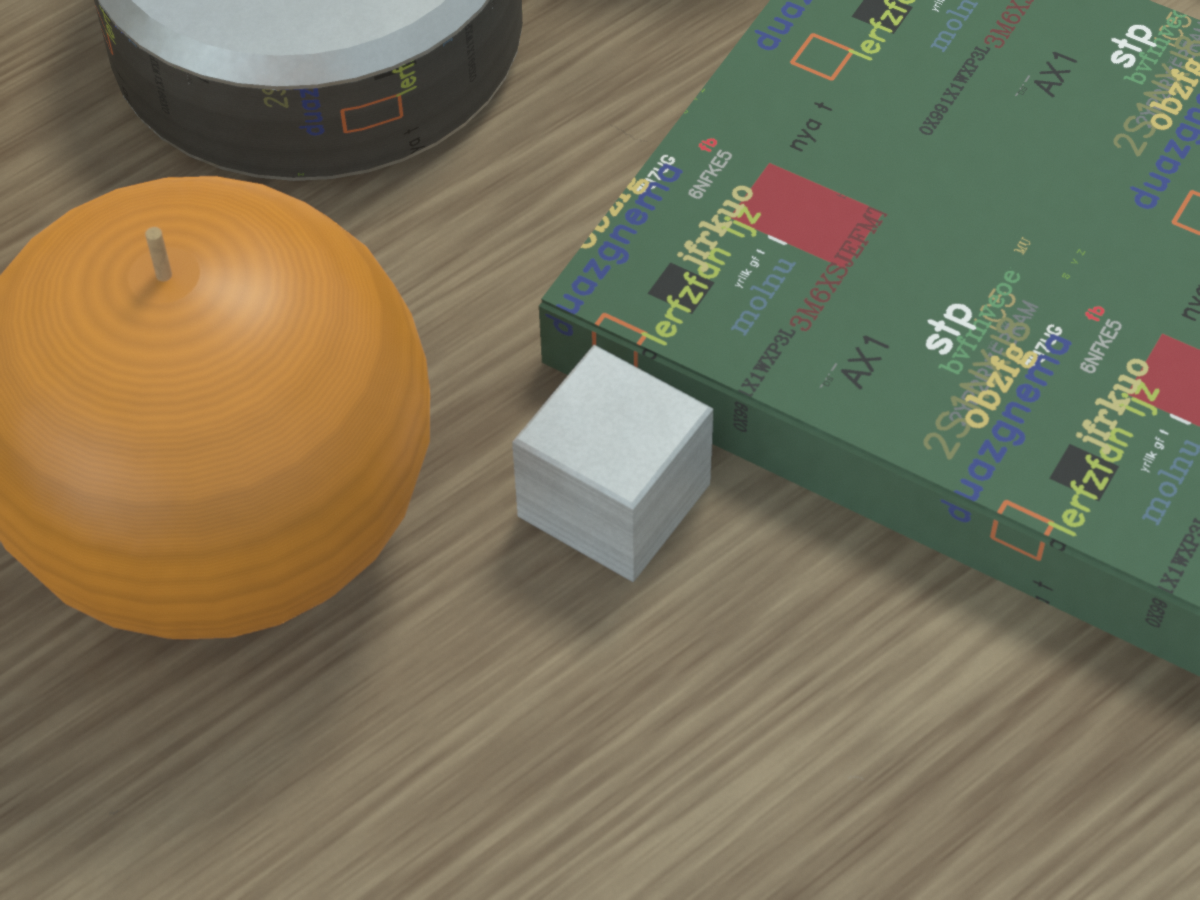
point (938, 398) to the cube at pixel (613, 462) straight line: 6 centimetres
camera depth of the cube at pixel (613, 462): 42 centimetres
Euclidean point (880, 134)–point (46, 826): 20 centimetres
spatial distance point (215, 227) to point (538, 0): 15 centimetres
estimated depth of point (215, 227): 39 centimetres
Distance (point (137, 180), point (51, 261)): 10 centimetres
